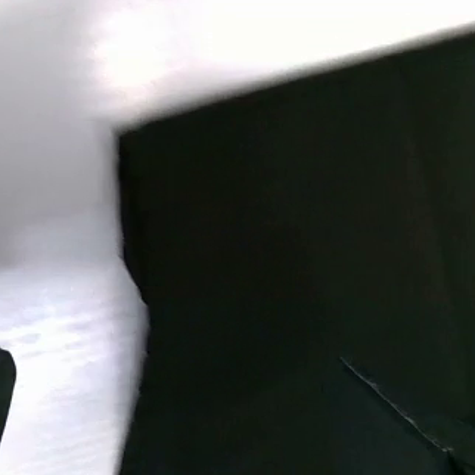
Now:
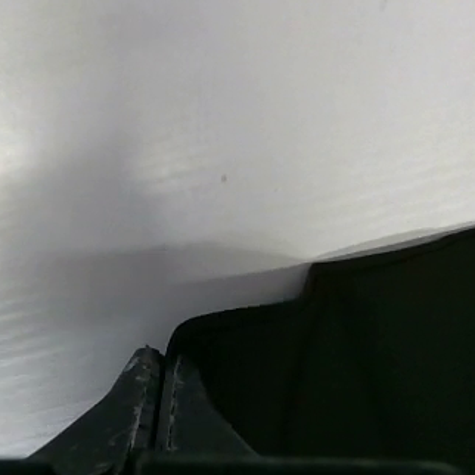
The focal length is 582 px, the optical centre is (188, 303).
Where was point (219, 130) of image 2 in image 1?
out of view
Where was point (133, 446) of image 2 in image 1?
on the gripper
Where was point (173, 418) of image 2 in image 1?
on the gripper
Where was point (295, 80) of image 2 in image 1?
out of view
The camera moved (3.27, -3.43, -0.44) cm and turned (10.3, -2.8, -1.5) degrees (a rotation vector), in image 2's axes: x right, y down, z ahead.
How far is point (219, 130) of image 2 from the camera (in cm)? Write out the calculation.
In image 1: out of view, so can't triangulate
Depth ≈ 16.4 cm
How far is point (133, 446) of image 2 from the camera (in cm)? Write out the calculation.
In image 1: it moves with the camera, so can't triangulate
Depth ≈ 8.7 cm
